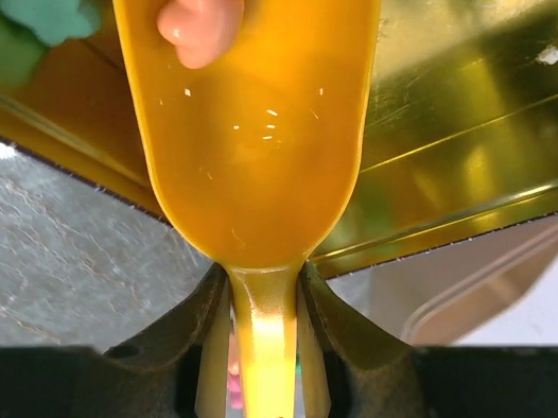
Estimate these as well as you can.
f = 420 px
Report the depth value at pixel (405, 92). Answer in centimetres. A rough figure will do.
20
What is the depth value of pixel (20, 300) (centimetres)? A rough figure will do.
19
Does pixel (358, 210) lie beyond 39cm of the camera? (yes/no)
no
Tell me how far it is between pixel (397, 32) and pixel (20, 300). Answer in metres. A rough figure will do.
0.21
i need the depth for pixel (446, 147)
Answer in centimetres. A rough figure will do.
18
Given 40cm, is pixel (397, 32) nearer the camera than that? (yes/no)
yes
